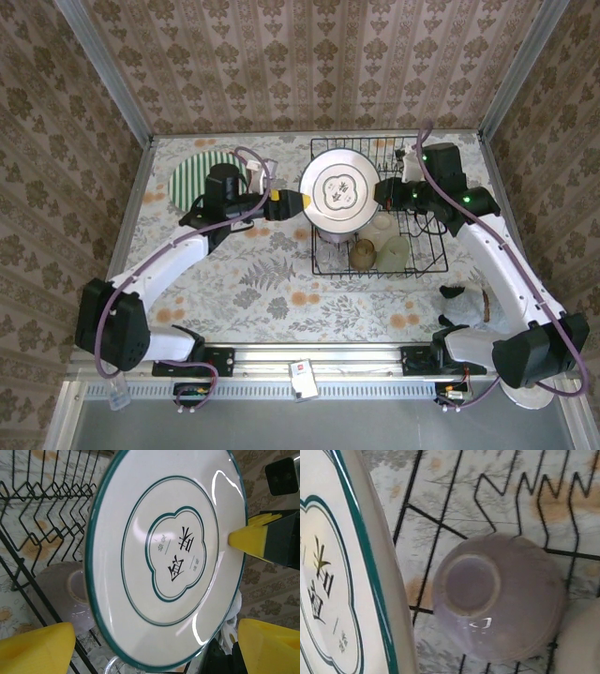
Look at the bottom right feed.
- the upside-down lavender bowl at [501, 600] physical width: 10 cm.
